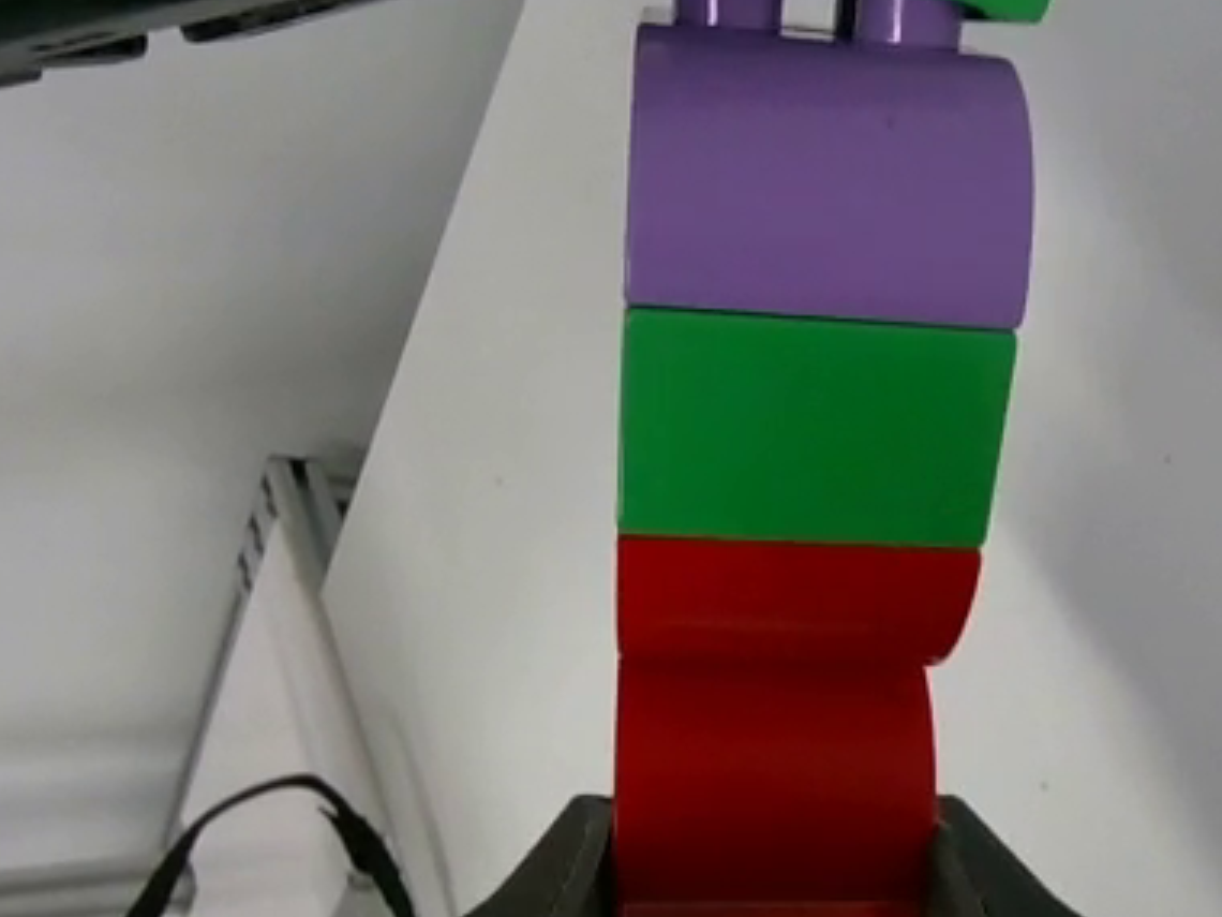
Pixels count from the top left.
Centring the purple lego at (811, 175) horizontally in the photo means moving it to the left.
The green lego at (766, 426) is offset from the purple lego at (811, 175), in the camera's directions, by 0.4cm left, 1.9cm down and 0.8cm forward.
